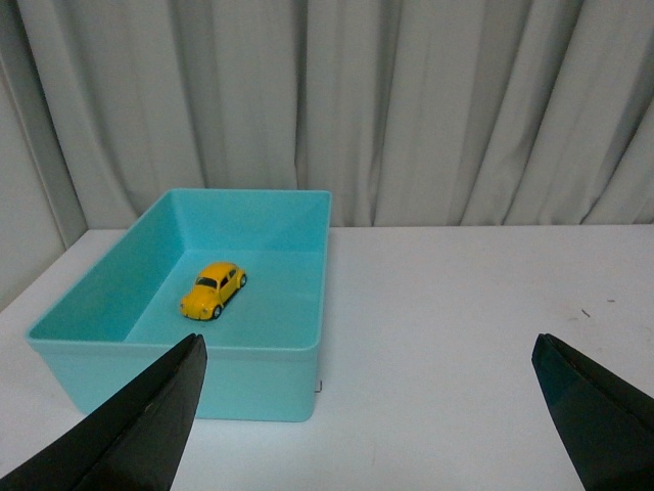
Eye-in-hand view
How far must the end effector move forward until its tips are level with the box at (267, 385), in mm?
156mm.
Gripper-to-box at (267, 385) alignment offset, please. I need it in mm.
57mm to the left, then 191mm down.
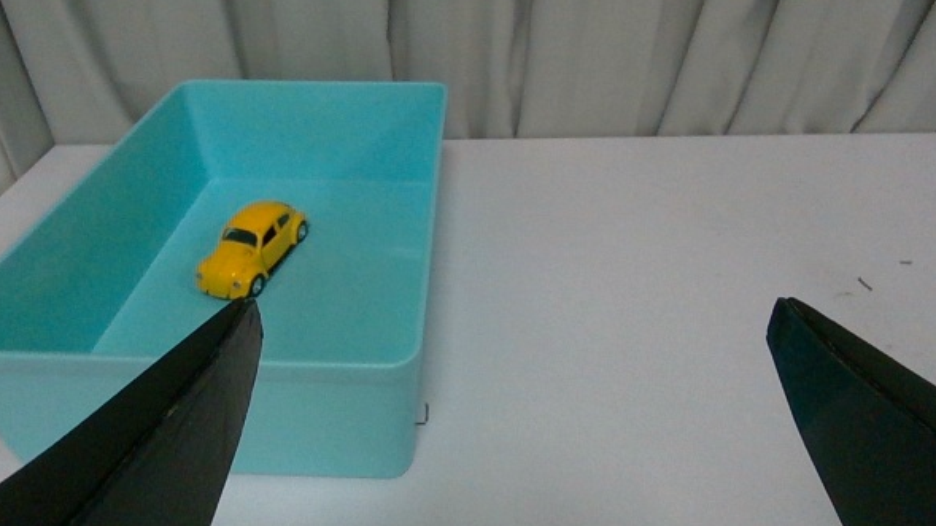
How far must the end effector move forward until its tips are level with the yellow beetle toy at (253, 247), in mm?
287mm.
